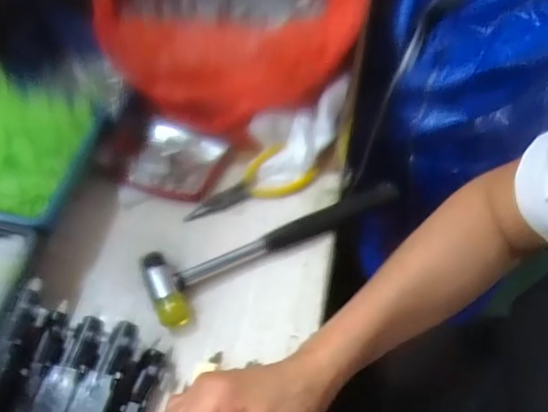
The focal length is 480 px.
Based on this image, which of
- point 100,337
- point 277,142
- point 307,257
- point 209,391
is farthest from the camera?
point 277,142

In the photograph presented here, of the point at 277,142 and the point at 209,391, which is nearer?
the point at 209,391

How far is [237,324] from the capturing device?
392mm

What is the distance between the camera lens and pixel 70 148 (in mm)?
441

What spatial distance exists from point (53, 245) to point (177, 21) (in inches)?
8.82

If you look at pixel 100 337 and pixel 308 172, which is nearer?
pixel 100 337

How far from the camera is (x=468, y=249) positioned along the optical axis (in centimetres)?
34.4

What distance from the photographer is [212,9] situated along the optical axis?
0.533 m

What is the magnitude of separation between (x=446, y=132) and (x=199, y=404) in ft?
1.392

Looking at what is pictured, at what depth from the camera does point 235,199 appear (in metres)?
0.458

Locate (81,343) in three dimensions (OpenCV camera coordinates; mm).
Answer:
(-139, 99, 349)

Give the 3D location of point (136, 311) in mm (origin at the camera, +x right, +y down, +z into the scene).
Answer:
(-115, 88, 404)

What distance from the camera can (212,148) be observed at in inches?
19.63

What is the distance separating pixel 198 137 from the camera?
0.502 m

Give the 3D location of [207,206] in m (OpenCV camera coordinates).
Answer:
(-0.062, 0.000, 0.457)

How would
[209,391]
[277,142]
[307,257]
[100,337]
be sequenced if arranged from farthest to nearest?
[277,142]
[307,257]
[100,337]
[209,391]

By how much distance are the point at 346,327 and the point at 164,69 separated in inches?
11.31

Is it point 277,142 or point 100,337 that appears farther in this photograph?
point 277,142

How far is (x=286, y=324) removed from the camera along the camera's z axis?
0.391 m

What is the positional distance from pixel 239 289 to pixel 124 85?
236mm

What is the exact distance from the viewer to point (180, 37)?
0.421 m

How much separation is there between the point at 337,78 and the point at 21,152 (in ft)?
0.961

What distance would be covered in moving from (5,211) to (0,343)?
0.114 meters
